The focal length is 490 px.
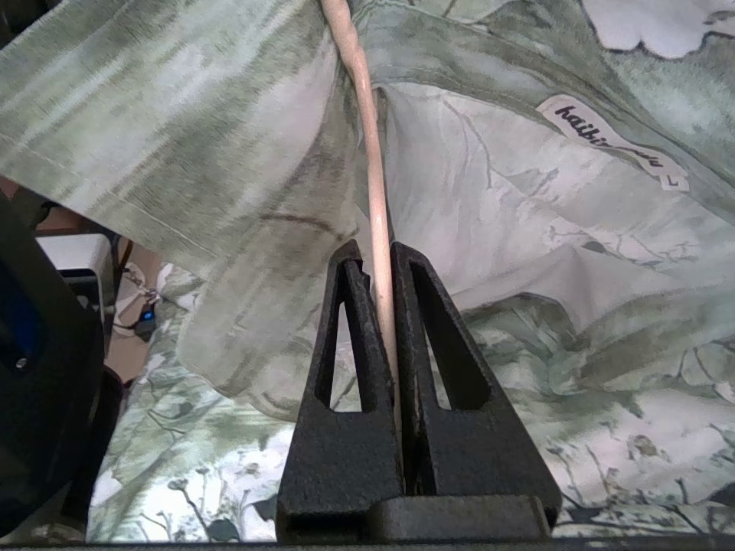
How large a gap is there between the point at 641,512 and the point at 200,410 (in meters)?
0.26

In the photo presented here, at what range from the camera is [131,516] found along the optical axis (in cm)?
29.9

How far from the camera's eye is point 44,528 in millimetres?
362

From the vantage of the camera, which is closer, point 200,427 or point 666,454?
point 666,454

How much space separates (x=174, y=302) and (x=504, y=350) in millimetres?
295

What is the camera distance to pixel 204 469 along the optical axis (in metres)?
0.30

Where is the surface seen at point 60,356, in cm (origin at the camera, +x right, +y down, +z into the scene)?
(-26.1, 6.9, 40.5)

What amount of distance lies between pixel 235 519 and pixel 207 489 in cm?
3.1

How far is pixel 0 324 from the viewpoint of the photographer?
361 millimetres

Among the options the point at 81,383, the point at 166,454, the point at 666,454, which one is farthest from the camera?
the point at 81,383

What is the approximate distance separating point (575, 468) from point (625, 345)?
0.233 ft

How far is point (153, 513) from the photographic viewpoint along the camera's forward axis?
291mm

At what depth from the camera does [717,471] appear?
0.703ft

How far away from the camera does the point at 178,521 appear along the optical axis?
0.923 ft

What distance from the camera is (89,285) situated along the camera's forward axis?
48.2cm

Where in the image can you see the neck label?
(609,141)

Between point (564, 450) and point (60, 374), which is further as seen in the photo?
point (60, 374)

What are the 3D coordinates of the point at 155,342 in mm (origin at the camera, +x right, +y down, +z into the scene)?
(-188, 59, 427)
